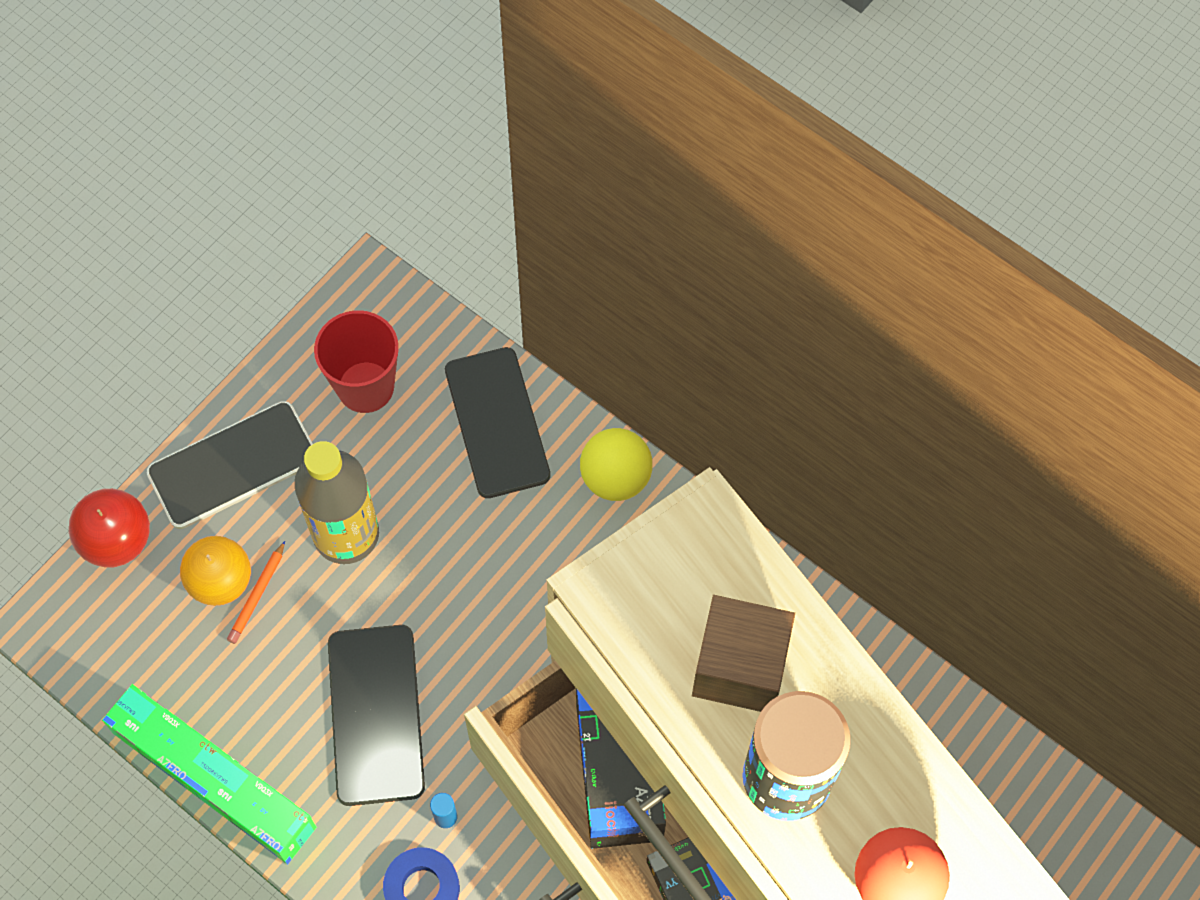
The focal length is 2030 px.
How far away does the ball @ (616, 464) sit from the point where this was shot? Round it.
6 feet

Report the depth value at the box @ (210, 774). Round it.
6 feet

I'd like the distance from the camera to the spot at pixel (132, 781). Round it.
8 feet

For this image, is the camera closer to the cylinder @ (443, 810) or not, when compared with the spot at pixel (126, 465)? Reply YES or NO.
YES

